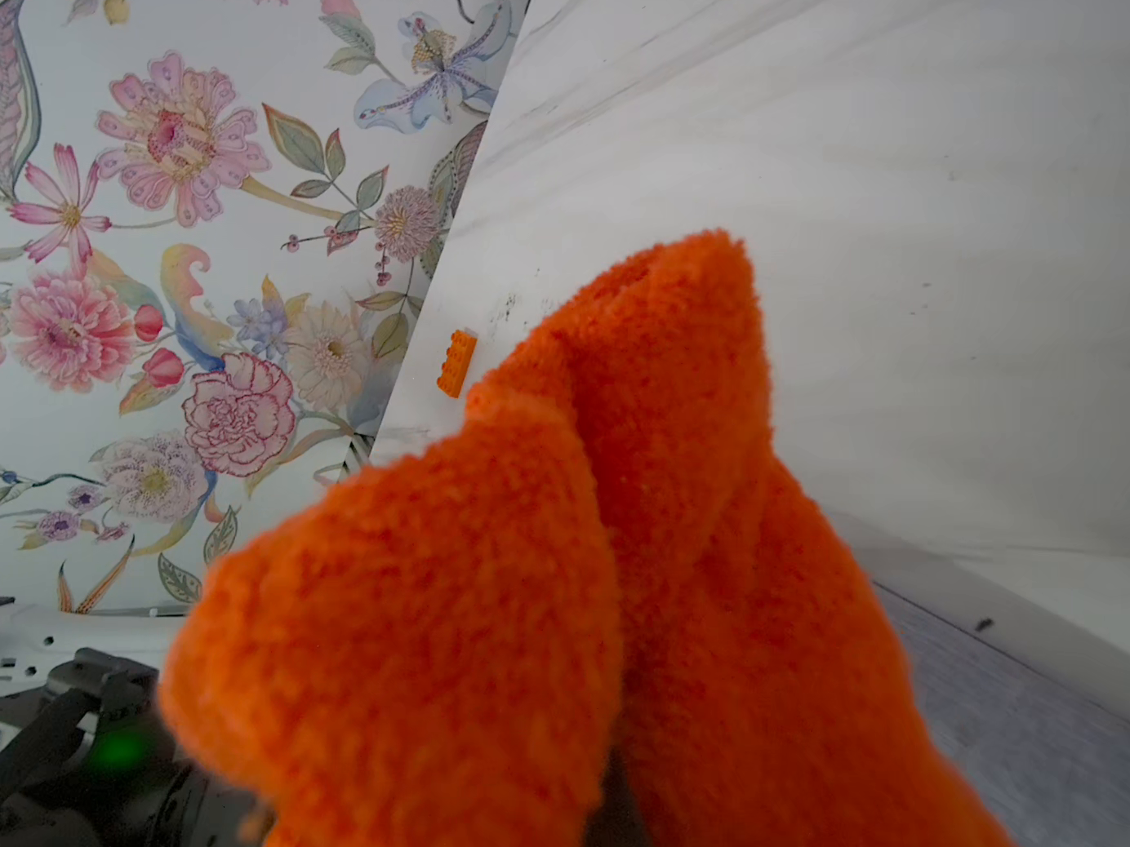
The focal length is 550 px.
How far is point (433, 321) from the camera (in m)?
0.66
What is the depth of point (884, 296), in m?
0.29
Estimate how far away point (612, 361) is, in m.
0.08
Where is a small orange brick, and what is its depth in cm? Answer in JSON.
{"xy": [462, 346], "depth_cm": 59.6}
